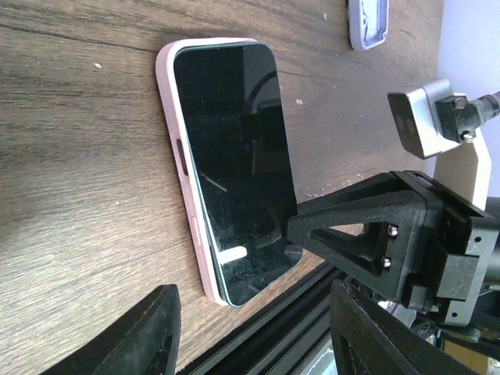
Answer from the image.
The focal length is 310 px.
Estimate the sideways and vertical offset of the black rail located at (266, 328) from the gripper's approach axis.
1.0 centimeters right and 14.5 centimeters down
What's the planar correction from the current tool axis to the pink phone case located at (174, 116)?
3.8 centimeters left and 4.2 centimeters up
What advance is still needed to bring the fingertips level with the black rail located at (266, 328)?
11.5 centimeters
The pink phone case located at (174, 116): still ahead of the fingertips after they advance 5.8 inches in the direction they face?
no
